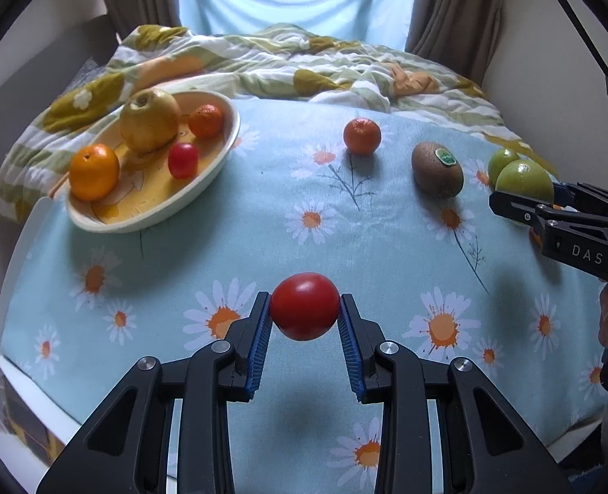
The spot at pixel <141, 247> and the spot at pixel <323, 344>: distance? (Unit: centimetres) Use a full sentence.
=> Measured point to point, the spot at pixel <141, 247> and the spot at pixel <323, 344> are 16.4 centimetres apart.
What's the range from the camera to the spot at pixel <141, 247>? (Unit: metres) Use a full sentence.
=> The distance between the lens and the spot at pixel <141, 247> is 0.180 metres.
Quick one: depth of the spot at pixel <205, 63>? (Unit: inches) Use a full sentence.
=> From the viewpoint of this photo, the spot at pixel <205, 63> is 25.1 inches away.
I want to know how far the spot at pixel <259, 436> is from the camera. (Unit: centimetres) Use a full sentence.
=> The estimated depth of the spot at pixel <259, 436> from the camera is 12.3 centimetres.
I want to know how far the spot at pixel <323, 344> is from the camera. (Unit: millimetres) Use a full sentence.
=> The range from the camera to the spot at pixel <323, 344> is 153 millimetres.
